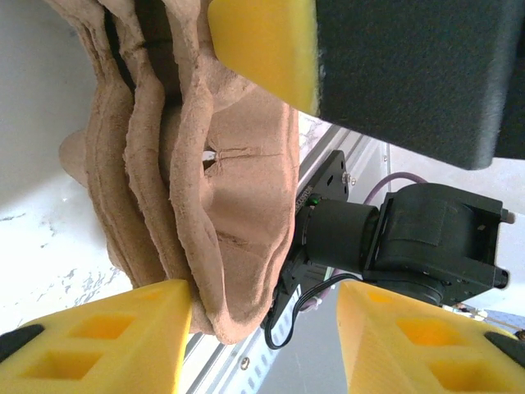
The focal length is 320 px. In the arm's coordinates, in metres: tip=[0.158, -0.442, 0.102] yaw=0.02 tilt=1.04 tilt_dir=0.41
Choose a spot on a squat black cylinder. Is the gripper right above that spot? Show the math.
Squat black cylinder: pixel (340, 227)
Spot straight below the gripper: (97, 241)
Error right in the image ~ 0.179 m
Error up in the image ~ -0.028 m, ignoring height (the point only appears above the landing spot because of the viewpoint)
Image right, in the arm's axes = (cos(yaw), sin(yaw)) = (cos(0.02), sin(0.02)) = (1.000, 0.020)
Image up, in the arm's axes = (-sin(yaw), cos(yaw)) = (-0.020, 1.000)
Move = error right * image right + error up * image up = 0.179 * (1.000, 0.020) + (-0.028) * (-0.020, 1.000) = (0.180, -0.024) m
New position = tip + move = (0.158, -0.442) + (0.180, -0.024) = (0.338, -0.466) m
Distance to move = sqrt(0.180**2 + (-0.024)**2) = 0.182 m
Lined up (within 0.02 m)? 0.182 >= 0.02, so no
